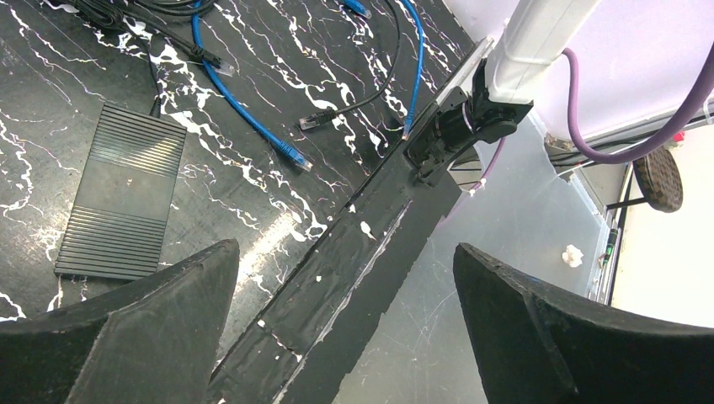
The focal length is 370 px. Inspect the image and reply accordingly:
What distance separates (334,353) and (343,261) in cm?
10.0

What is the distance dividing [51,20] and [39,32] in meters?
0.016

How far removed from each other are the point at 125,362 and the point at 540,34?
1.312ft

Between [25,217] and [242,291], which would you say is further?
[242,291]

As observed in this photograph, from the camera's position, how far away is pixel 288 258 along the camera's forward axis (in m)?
0.384

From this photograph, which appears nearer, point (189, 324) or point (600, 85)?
point (189, 324)

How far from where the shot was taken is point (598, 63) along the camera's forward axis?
0.642 m

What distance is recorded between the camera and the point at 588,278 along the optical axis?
2.465 ft

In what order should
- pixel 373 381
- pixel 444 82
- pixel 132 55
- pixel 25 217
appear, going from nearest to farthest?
1. pixel 25 217
2. pixel 132 55
3. pixel 373 381
4. pixel 444 82

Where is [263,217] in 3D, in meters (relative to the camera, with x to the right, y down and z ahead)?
(-0.091, 0.012, 0.378)

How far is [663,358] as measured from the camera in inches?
1.98

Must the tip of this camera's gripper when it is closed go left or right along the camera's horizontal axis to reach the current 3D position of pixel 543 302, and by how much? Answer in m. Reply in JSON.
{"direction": "right", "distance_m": 0.047}

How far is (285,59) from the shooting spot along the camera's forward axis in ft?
1.431

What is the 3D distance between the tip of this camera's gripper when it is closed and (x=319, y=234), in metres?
0.265

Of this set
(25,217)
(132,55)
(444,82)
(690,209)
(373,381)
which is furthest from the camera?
(690,209)

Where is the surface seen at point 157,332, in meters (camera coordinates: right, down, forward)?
(-0.047, 0.030, 0.087)

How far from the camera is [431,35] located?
0.618 metres

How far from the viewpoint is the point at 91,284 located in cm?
28.4

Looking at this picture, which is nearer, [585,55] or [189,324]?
[189,324]

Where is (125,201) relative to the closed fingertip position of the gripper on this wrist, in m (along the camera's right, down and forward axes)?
(-0.177, -0.021, 0.138)

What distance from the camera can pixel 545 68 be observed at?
377mm

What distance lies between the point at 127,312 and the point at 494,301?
9.5cm

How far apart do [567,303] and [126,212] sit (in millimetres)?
306

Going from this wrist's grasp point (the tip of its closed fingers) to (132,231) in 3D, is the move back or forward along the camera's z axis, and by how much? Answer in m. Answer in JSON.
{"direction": "forward", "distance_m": 0.137}

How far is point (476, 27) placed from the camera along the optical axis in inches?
27.78

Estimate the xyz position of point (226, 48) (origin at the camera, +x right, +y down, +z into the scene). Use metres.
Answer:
(-0.136, -0.171, 0.395)

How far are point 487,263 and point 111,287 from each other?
0.977ft
